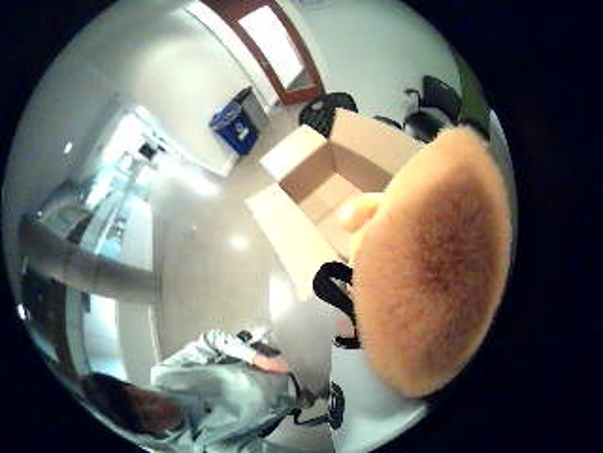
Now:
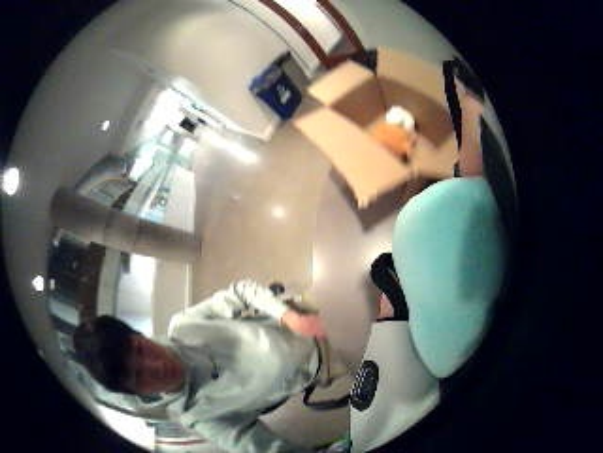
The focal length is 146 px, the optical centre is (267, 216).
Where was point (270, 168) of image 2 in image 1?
[227, 205]
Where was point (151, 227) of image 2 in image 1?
[109, 264]
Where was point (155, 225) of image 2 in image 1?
[112, 262]
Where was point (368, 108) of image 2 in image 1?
[315, 176]
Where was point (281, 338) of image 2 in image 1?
[257, 375]
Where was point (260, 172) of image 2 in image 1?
[218, 208]
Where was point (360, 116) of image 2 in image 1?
[309, 185]
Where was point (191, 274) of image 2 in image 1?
[153, 316]
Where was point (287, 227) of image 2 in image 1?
[246, 265]
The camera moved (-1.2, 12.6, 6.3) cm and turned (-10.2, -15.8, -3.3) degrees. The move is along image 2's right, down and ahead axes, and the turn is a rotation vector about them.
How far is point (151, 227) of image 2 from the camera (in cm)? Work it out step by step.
Same point in image 1: (109, 264)
Lens distortion: too large to triangulate
Estimated depth: about 229.1 cm
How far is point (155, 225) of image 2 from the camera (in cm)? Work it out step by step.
Same point in image 1: (112, 262)
Lens distortion: too large to triangulate
Estimated depth: about 238.5 cm
